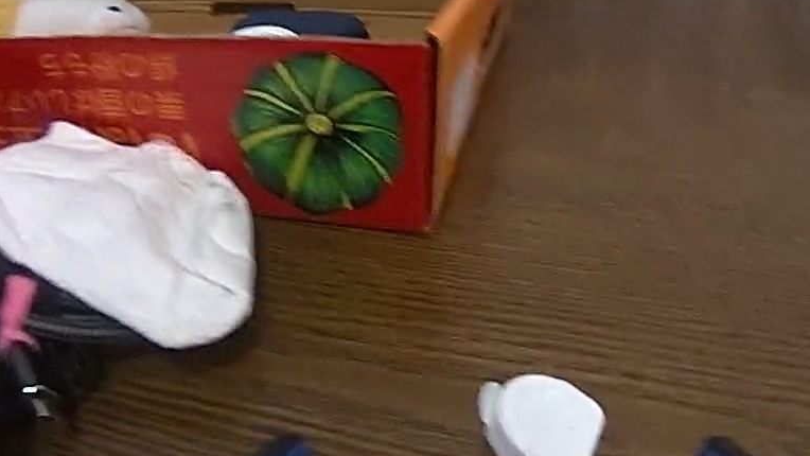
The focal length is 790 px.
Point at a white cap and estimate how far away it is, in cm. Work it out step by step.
Location: (545, 428)
Edges: (477, 407), (598, 447)
Apparent size = √((598 - 477)² + (447 - 407)²) = 127 px
Physical size ≈ 3.1 cm
Depth = focal length · physical size / apparent size = 790 · 3.1 / 127 = 19.3 cm
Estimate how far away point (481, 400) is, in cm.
21.1
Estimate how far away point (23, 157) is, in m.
0.227
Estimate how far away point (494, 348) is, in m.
0.228
